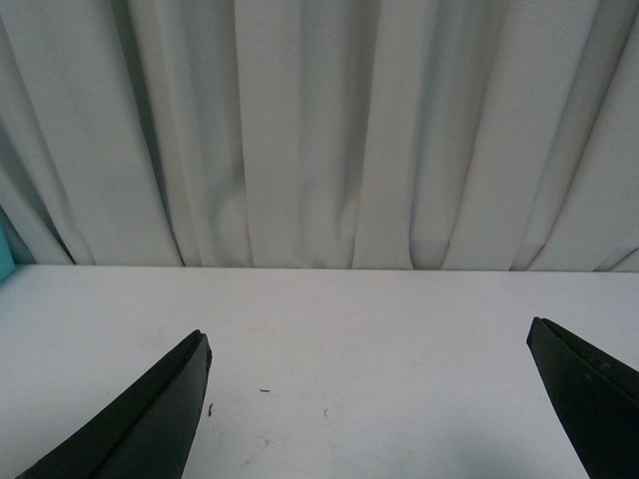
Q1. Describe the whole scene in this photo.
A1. A plain, pale flat surface with a few small dark marks and scuffs fills the lower part of the view. Behind it hangs pale grey fabric in vertical folds, and a bit of teal shows at the left edge. Two black gripper fingers reach in from the lower corners.

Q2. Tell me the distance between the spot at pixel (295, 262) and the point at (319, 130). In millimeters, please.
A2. 205mm

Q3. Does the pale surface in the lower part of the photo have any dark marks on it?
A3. Yes, a few small ones.

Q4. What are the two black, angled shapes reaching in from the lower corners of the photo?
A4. The gripper's fingers

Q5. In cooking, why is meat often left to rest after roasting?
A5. Resting helps the meat hold on to more of its juices when it is cut.

